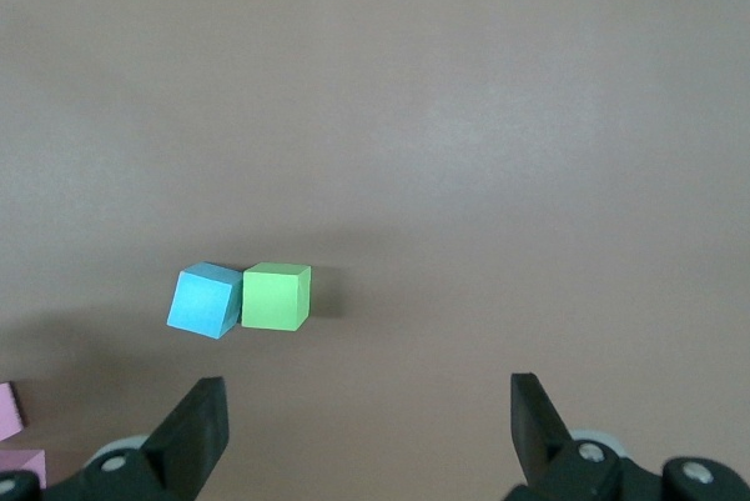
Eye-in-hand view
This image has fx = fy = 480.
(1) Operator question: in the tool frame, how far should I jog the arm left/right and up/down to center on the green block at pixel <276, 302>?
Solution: Left: 4.7 in; down: 3.3 in.
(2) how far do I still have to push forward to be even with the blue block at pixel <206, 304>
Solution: About 13.6 in.
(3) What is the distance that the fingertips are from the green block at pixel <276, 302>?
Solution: About 14.7 in.
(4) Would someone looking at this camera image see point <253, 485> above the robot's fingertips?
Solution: No.
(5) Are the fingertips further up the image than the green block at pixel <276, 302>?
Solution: No.
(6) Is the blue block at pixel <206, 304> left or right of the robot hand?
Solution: Left.
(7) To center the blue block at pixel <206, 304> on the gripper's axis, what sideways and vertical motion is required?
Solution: Left: 7.7 in; down: 3.4 in.
